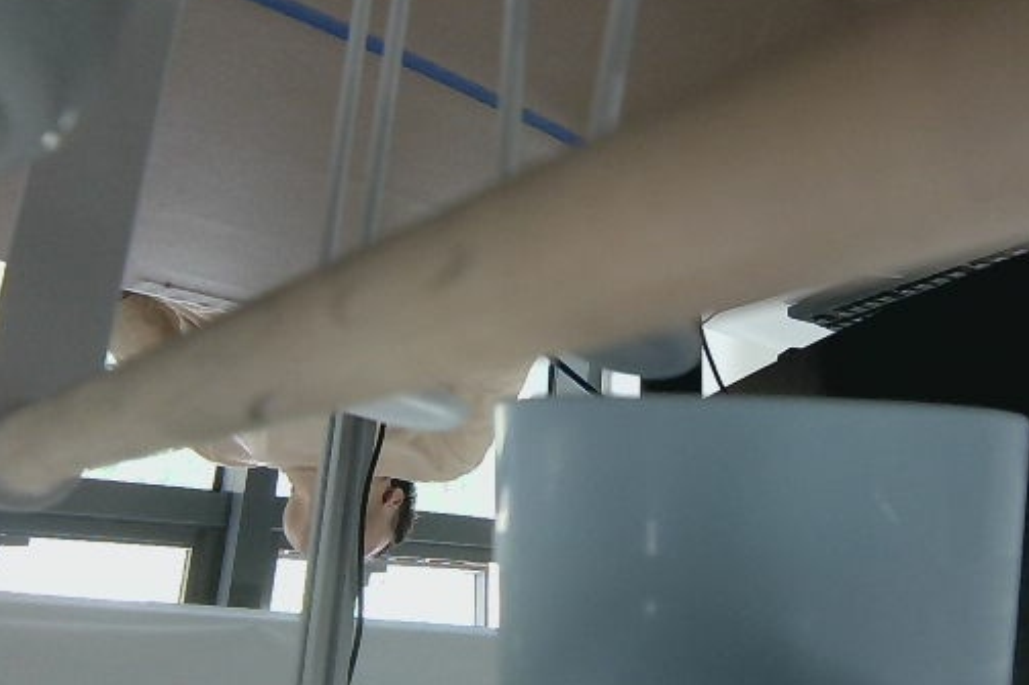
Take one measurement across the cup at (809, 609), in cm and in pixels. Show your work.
True span ≈ 5.6 cm
Endpoints: (502, 609), (1015, 609)
Span in pixels = 1015 − 502 = 513 px
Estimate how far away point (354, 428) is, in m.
0.707
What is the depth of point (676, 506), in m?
0.089
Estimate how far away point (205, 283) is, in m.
0.619
